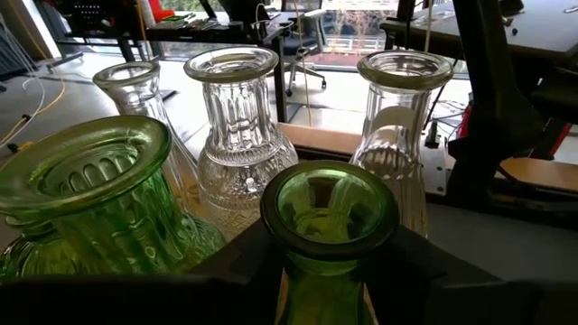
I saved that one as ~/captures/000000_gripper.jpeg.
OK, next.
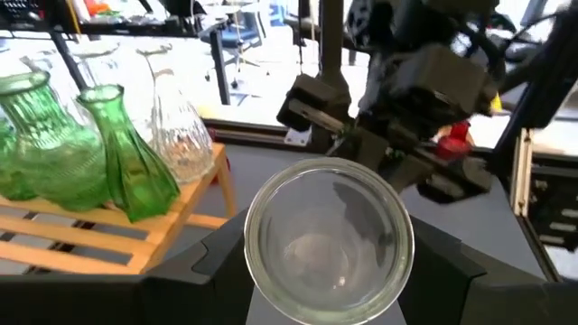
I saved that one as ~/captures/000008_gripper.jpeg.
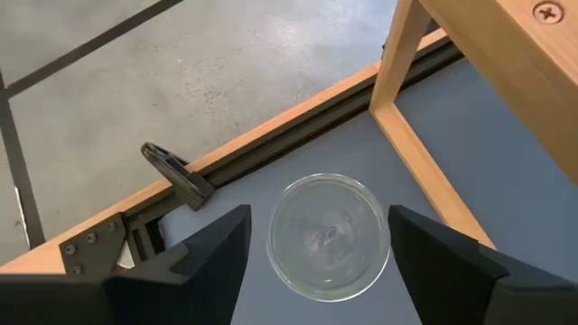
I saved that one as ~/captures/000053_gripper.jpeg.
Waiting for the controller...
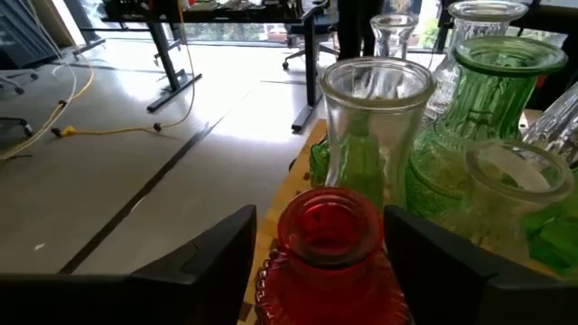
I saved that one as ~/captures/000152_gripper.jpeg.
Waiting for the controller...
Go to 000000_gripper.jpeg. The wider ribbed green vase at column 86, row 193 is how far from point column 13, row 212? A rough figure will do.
about 17 mm
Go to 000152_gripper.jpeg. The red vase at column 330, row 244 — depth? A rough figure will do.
about 90 mm
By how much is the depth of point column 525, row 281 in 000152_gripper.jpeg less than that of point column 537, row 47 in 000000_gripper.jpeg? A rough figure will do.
568 mm
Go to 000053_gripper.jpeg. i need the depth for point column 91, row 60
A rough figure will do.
about 1059 mm
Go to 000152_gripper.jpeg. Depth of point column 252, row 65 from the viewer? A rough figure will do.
about 3123 mm
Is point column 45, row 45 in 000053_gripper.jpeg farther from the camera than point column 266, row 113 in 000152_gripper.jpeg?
no
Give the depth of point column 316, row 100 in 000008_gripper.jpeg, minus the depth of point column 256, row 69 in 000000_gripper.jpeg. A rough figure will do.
80 mm
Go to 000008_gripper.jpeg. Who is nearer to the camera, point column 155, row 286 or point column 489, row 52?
point column 155, row 286
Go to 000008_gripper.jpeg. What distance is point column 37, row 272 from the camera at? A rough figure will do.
about 255 mm
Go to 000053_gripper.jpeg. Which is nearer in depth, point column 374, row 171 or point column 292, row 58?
point column 374, row 171
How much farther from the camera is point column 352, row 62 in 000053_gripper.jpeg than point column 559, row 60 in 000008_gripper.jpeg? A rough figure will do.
468 mm
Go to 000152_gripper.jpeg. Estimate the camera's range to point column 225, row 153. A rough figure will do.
about 2024 mm
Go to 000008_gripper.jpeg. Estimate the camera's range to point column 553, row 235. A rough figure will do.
about 644 mm
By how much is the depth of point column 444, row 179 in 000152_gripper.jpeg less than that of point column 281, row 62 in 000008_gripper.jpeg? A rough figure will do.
3133 mm
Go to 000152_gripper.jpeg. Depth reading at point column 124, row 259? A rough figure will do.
about 1434 mm
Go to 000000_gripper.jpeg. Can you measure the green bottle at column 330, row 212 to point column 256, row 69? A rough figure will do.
about 83 mm
